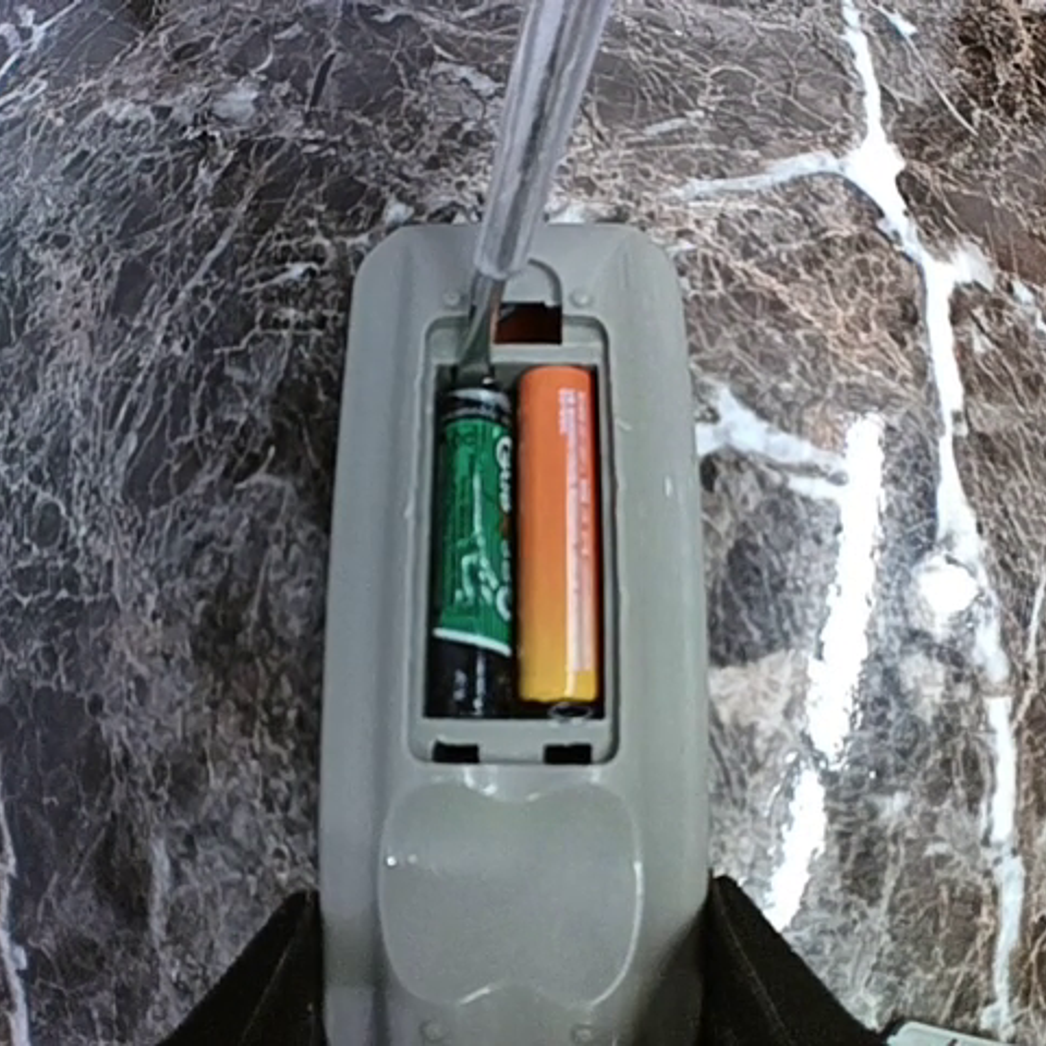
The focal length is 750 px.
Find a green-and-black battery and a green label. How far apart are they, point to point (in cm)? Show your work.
Green-and-black battery: at (471, 676), depth ≈ 8.7 cm
Green label: at (476, 445), depth ≈ 9.4 cm
Difference in the image plane ≈ 2.8 cm
Depth difference = 9.4 - 8.7 = 0.7 cm
Total distance = √(difference in the image plane² + depth difference²) = √(2.8² + 0.7²) = 2.9 cm
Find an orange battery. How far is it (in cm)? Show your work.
Position in the image: (558, 463)
Edge pixels: (557, 367), (557, 702)
Size in pixels = 702 - 367 = 335 px
Physical size ≈ 4.3 cm
Depth = focal length · physical size / size in pixels = 750 · 4.3 / 335 = 9.6 cm
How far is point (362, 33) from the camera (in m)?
0.139
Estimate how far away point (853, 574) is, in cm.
10.6
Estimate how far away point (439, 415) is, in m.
0.097
